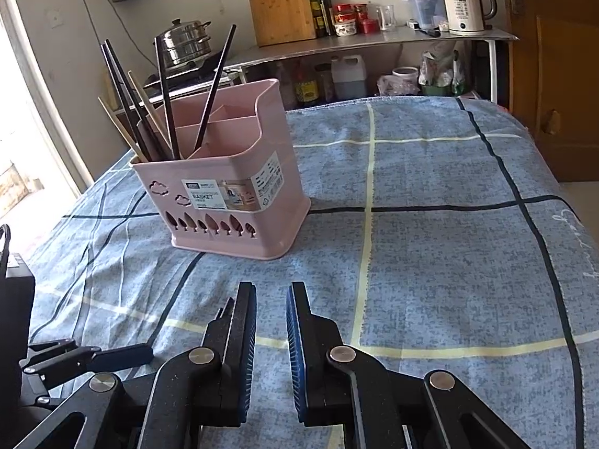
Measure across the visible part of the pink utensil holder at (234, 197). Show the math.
True span: about 15.1 cm
Edges: (151, 198), (296, 159)
Span in the image = sqrt((296 - 151)^2 + (198 - 159)^2) = 150 px
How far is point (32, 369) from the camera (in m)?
0.15
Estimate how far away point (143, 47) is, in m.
1.60
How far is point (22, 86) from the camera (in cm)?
106.8
